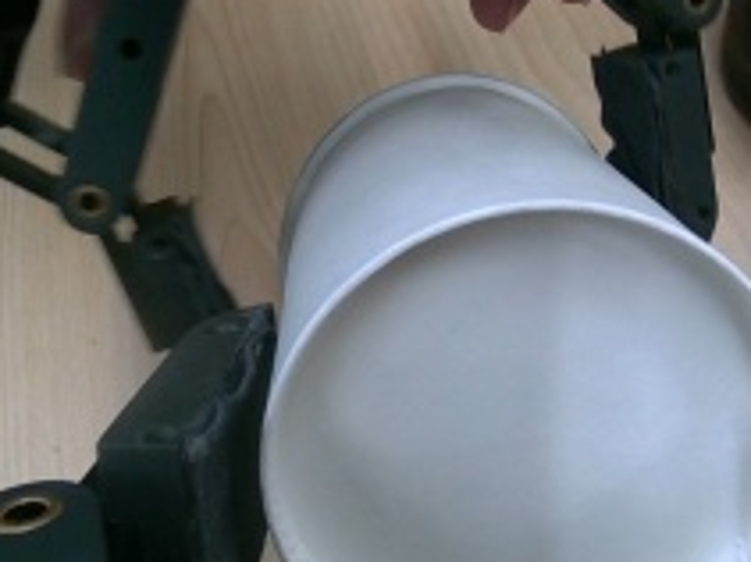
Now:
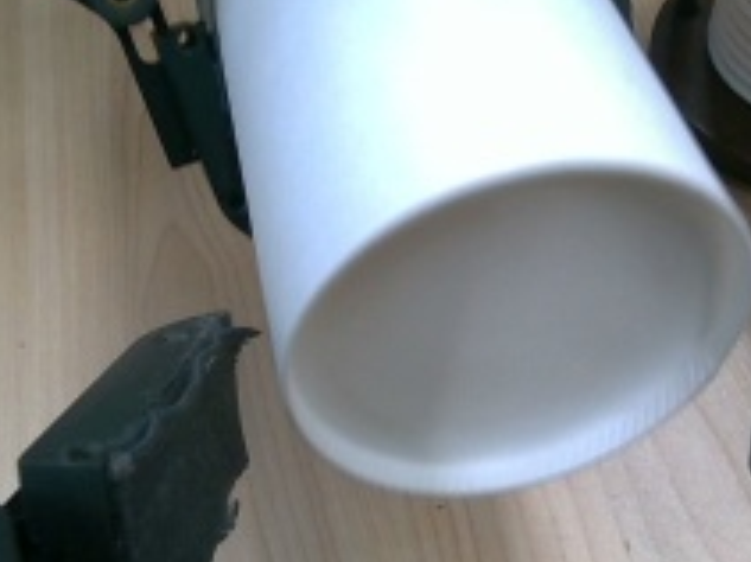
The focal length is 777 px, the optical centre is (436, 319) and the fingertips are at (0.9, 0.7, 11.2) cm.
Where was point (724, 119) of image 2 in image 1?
out of view
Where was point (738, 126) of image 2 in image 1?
out of view
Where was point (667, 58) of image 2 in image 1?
[745, 29]
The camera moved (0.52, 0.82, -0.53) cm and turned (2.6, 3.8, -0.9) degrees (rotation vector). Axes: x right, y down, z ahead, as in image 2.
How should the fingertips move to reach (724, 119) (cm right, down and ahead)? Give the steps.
Match in image 1: out of view, so can't triangulate
Estimated depth ≈ 23.1 cm
Right of the camera = (x − centre x) × depth / focal length = (724 − 436) × 23.1 / 777 = 8.6 cm
Down from the camera = (y − centre y) × depth / focal length = (119 − 319) × 23.1 / 777 = -5.9 cm
From the fingertips = (right, down, depth) − fingertips = (8.6, -5.9, 23.1) − (0.9, 0.7, 11.2) = (7.7, -6.6, 11.9) cm
Between the fingers? no
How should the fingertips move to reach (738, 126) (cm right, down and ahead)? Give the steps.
Match in image 1: out of view, so can't triangulate
Estimated depth ≈ 22.9 cm
Right of the camera = (x − centre x) × depth / focal length = (738 − 436) × 22.9 / 777 = 8.9 cm
Down from the camera = (y − centre y) × depth / focal length = (126 − 319) × 22.9 / 777 = -5.7 cm
From the fingertips = (right, down, depth) − fingertips = (8.9, -5.7, 22.9) − (0.9, 0.7, 11.2) = (8.0, -6.4, 11.7) cm
Between the fingers? no
